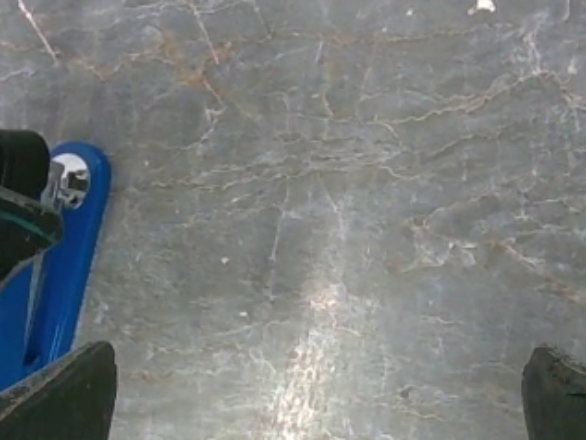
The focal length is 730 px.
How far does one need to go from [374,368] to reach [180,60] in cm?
17.2

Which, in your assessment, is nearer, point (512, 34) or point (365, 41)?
point (512, 34)

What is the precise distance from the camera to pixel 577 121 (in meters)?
0.286

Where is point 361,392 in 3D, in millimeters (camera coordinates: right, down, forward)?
(29, 72, 296)

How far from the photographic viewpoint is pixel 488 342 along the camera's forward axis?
28.2cm

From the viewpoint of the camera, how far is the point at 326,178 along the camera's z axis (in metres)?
0.318

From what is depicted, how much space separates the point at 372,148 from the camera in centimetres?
31.3

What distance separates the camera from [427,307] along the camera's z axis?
0.962ft

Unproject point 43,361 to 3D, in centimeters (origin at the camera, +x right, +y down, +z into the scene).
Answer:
(-11.6, 6.6, 33.7)

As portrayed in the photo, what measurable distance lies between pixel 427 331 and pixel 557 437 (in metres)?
0.167

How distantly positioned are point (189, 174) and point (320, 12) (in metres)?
0.094

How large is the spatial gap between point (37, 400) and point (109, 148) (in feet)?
0.843

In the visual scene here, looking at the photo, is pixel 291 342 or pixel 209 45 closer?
pixel 291 342

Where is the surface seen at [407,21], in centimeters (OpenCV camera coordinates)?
(5.0, -8.5, 31.7)

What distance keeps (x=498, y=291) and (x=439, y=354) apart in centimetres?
3.5

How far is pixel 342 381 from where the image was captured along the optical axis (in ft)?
0.983

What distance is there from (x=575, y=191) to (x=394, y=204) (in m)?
0.073

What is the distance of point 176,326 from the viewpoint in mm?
330

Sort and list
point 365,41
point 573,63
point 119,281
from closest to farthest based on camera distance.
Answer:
point 573,63
point 365,41
point 119,281

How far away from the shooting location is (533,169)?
289mm

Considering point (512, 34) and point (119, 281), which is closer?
point (512, 34)

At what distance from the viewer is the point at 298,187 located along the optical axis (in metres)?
0.321

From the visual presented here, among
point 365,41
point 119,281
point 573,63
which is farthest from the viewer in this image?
point 119,281
